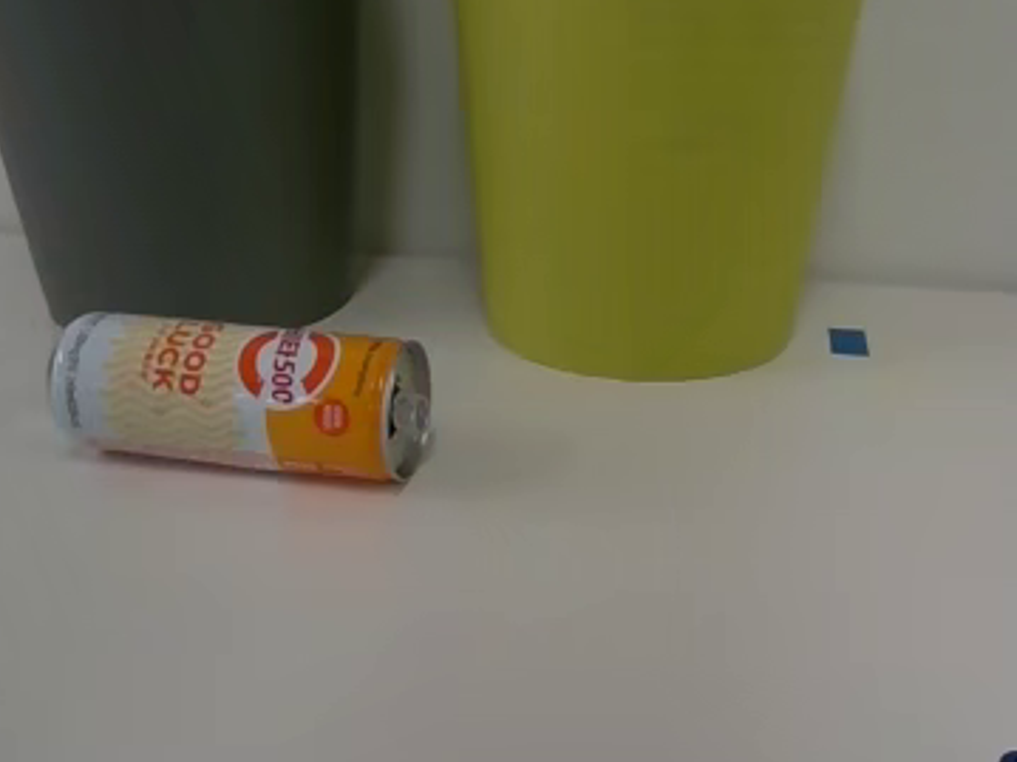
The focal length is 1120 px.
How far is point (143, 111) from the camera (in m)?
0.478
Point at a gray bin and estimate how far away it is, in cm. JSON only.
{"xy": [168, 60], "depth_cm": 46.9}
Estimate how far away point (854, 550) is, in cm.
38.5
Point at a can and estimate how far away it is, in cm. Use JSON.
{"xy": [168, 389], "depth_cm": 39.7}
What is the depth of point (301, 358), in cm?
39.4
